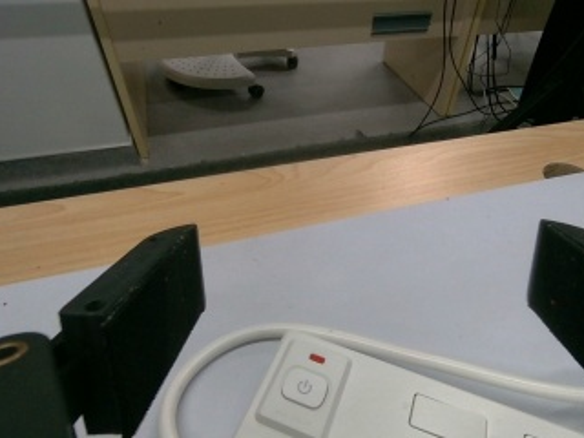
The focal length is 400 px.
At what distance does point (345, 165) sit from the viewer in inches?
13.89

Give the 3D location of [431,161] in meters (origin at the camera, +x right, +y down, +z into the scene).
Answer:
(0.130, -0.053, 0.357)

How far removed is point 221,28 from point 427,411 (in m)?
1.250

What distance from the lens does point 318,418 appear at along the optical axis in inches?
6.06

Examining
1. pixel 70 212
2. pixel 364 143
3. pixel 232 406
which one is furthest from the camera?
pixel 364 143

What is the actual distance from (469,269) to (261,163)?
47.28 inches

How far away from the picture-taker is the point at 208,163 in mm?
1396

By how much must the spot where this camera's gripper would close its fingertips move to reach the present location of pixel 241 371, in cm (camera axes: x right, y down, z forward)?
(-4.3, 6.7, 8.4)

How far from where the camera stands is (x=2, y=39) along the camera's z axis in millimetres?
1067

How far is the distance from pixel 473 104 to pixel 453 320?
168.2 centimetres

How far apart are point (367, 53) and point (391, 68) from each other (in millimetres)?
214

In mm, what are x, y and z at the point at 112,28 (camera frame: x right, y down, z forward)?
(-490, -523, 1125)

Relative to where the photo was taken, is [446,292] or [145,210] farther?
[145,210]

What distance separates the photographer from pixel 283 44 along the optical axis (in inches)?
49.96

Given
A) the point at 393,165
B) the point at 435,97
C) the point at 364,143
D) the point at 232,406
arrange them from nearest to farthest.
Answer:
1. the point at 232,406
2. the point at 393,165
3. the point at 364,143
4. the point at 435,97

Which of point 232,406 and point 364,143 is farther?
point 364,143

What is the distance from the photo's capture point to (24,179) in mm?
1324

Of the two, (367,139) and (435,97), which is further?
(435,97)

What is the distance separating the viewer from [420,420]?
0.504 ft

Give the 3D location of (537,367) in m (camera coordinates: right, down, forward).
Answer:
(0.126, 0.077, 0.193)

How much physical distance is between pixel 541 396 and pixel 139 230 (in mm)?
265

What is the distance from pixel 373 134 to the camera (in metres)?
1.532

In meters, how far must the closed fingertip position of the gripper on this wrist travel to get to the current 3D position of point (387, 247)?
0.148

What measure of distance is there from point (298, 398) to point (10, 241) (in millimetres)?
242

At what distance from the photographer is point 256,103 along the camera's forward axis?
1698 millimetres

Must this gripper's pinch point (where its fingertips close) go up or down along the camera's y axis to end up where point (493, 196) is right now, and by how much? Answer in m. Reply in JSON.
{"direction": "up", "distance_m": 0.025}

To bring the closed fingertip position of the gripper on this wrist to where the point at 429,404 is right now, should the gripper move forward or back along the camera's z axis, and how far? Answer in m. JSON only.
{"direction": "forward", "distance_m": 0.046}
